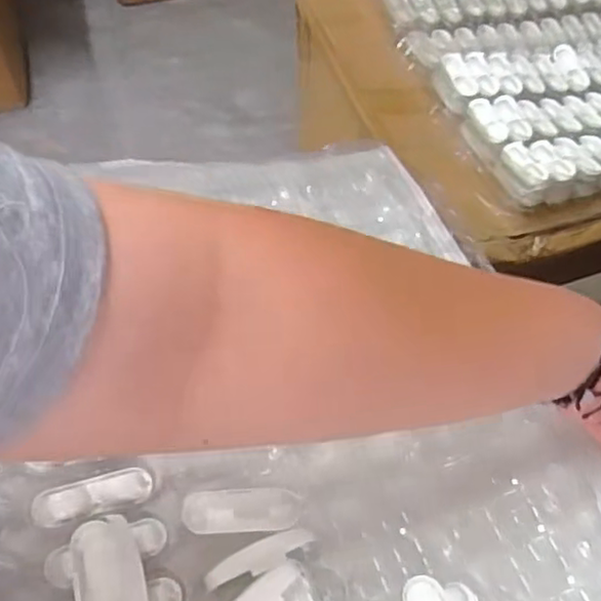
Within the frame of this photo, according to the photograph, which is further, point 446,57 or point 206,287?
point 446,57

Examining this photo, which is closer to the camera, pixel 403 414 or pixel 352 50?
pixel 403 414

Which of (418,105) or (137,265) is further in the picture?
(418,105)

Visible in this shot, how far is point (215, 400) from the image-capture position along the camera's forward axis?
245 mm

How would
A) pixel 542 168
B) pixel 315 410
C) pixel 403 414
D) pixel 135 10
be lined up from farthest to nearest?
1. pixel 135 10
2. pixel 542 168
3. pixel 403 414
4. pixel 315 410

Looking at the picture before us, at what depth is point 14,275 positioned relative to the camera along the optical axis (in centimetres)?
18.9

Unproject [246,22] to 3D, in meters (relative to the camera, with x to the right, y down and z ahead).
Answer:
(-0.131, -0.686, 1.686)

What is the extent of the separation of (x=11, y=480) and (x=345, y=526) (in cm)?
19.3

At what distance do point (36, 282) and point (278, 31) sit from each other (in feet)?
4.930

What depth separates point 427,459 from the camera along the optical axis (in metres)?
0.434

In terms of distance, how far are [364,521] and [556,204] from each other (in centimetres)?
40.0

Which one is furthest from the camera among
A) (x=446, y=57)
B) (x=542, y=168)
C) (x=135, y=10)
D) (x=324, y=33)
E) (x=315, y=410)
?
(x=135, y=10)

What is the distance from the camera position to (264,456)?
1.367 feet

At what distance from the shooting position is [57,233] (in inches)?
7.81

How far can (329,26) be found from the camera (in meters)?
0.838

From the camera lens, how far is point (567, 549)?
1.321 ft

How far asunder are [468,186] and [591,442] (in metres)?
0.322

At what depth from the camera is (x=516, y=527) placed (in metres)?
0.412

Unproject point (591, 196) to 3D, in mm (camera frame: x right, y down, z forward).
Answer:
(292, -104, 665)

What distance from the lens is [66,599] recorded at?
1.160 feet

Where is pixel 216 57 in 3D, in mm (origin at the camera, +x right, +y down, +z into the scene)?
(-190, -558, 1578)

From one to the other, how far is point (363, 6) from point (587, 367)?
25.10 inches

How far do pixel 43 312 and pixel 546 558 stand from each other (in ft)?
1.110
